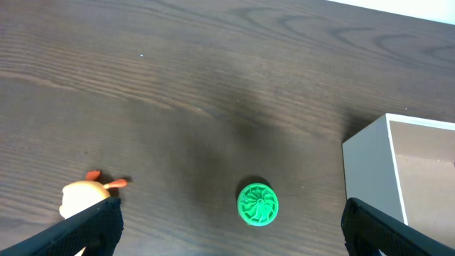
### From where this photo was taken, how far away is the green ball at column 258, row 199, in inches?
11.3 in

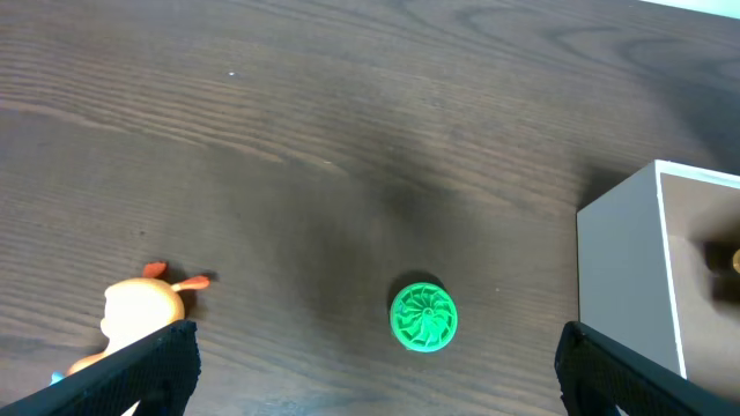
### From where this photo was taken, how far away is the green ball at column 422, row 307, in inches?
11.3 in

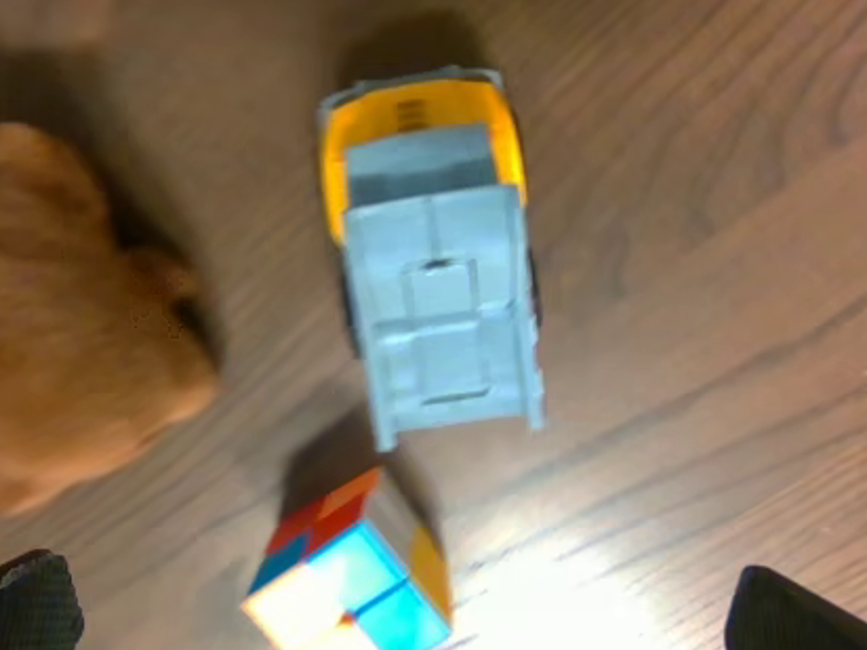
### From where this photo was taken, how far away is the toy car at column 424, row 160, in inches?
6.7 in

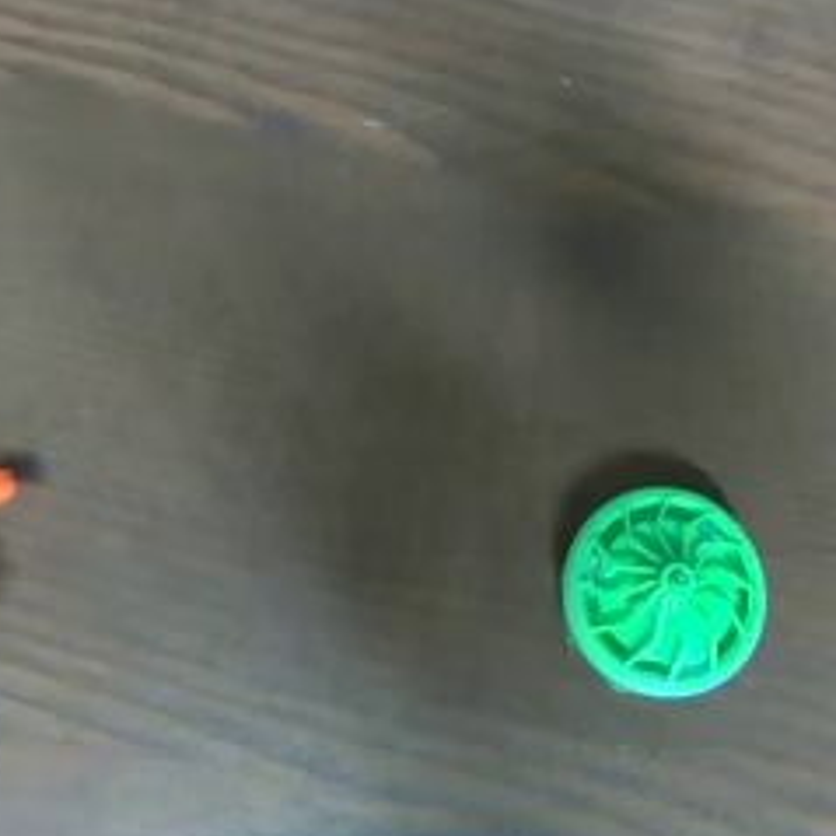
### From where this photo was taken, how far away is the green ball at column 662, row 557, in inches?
11.4 in

